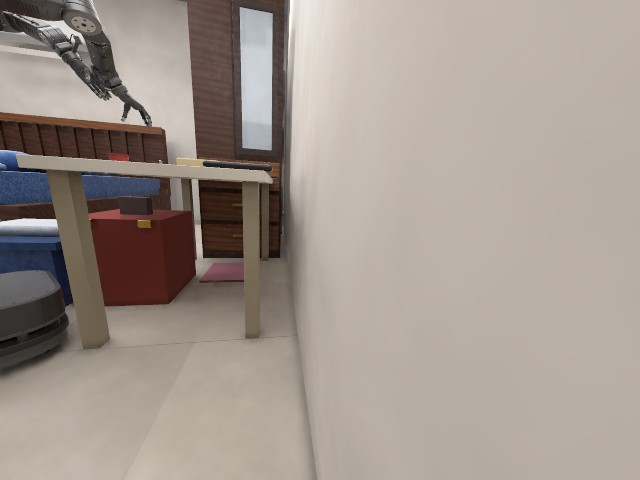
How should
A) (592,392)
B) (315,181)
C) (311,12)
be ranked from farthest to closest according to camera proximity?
1. (311,12)
2. (315,181)
3. (592,392)

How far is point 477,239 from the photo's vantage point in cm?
12.0

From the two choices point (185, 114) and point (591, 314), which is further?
point (185, 114)

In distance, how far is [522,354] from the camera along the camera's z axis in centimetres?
9.7

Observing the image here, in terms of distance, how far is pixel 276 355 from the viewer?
3.107 ft

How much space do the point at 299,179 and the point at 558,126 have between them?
1.069 metres

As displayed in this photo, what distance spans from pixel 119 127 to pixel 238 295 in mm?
3132

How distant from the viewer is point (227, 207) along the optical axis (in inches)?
79.05

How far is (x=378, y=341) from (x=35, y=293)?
1284 mm

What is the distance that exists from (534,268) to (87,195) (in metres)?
2.876

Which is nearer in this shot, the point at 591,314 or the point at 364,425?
the point at 591,314

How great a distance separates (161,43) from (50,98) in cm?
162.7

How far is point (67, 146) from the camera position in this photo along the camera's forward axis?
2926mm

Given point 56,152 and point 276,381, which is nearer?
point 276,381

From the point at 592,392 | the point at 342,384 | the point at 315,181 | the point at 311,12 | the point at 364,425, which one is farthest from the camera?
the point at 311,12

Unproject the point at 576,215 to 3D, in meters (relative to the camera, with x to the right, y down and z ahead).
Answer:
(0.091, -0.009, 0.080)

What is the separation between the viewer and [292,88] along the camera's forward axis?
1.782 m

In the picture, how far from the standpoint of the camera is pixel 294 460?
1.930 feet

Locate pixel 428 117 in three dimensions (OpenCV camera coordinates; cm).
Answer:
(7.7, -8.7, 16.1)

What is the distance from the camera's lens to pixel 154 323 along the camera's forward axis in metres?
1.110

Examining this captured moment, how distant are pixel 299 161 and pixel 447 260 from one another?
1.073 metres

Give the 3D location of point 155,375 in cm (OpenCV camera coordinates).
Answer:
(-59.3, 48.8, 81.8)

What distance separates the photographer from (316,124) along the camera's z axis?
633 millimetres
